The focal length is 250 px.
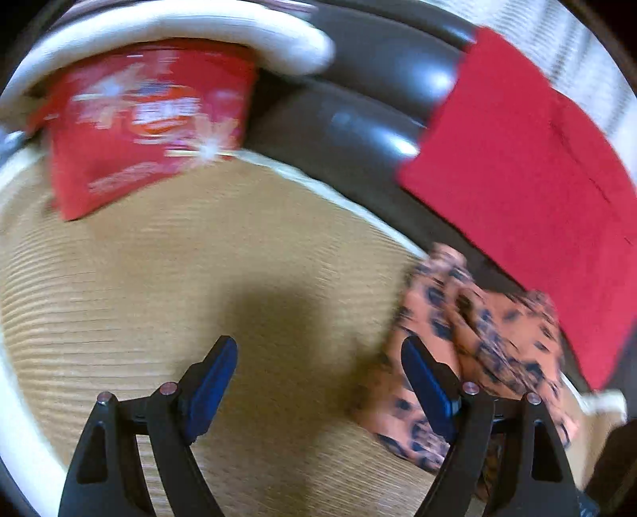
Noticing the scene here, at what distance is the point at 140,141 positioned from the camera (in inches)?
8.19

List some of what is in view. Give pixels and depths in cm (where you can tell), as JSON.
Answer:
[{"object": "red printed bag", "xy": [147, 119], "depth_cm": 19.6}, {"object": "dark sofa", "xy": [358, 99], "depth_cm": 37.3}, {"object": "plain red cloth", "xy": [537, 158]}, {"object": "bare mat", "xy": [198, 259], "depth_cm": 21.1}]

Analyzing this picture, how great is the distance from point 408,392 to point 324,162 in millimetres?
405

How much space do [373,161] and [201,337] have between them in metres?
0.390

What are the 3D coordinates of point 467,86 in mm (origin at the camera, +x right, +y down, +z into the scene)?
(276, -338, 298)

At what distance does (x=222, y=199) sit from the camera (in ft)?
0.916

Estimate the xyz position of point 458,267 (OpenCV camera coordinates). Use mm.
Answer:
(167, -1, 262)

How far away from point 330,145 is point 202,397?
44.5cm

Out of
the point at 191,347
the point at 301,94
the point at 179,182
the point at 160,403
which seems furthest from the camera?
the point at 301,94

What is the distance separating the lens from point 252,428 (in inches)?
5.33

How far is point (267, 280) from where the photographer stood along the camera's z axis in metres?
0.230

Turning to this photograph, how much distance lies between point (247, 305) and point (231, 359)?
0.336 ft

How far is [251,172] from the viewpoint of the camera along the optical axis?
34.1cm

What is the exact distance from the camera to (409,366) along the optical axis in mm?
101

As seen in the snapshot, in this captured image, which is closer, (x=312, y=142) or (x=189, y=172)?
(x=189, y=172)

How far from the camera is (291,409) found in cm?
15.5

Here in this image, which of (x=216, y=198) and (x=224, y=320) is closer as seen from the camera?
(x=224, y=320)

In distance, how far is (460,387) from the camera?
0.071m
